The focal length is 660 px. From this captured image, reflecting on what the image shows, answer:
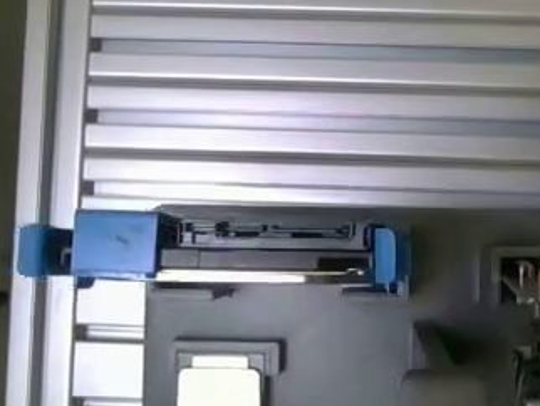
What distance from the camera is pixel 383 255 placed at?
18.9 centimetres

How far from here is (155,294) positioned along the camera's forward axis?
32.7cm

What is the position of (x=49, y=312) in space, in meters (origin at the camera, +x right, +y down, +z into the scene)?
(-0.120, 0.061, 0.387)

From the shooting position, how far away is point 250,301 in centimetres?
35.5

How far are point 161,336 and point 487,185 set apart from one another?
0.629 feet

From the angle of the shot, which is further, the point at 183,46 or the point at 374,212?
the point at 183,46

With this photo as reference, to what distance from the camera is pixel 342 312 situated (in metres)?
0.35

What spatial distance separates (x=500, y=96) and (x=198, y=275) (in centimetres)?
21.7

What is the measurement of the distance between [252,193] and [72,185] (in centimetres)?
10.0

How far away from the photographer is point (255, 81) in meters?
0.37

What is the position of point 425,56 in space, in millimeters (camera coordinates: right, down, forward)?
(85, -81, 356)

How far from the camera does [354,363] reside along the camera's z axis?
343 mm

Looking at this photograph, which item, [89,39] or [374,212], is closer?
[374,212]

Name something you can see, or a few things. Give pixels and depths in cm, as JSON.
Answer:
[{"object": "gpu", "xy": [535, 386], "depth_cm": 26.4}]

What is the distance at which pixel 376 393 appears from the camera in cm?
34.0

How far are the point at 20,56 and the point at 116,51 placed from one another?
101.1 cm

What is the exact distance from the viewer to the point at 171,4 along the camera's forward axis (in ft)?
1.26

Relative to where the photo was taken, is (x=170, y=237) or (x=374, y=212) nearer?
(x=170, y=237)
